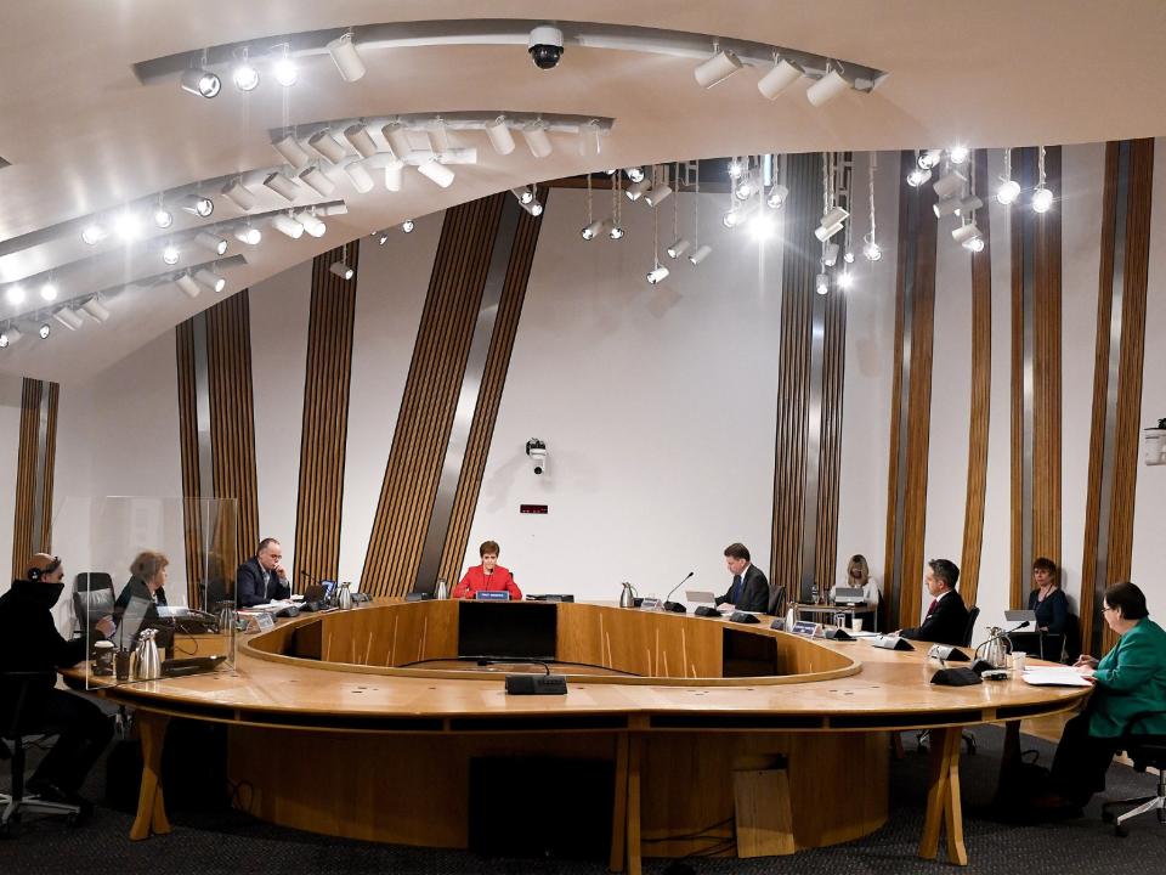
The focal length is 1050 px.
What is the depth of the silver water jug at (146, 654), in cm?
417.2
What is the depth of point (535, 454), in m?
10.52
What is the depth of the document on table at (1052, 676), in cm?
444.1
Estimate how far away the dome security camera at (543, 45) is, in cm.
359.0
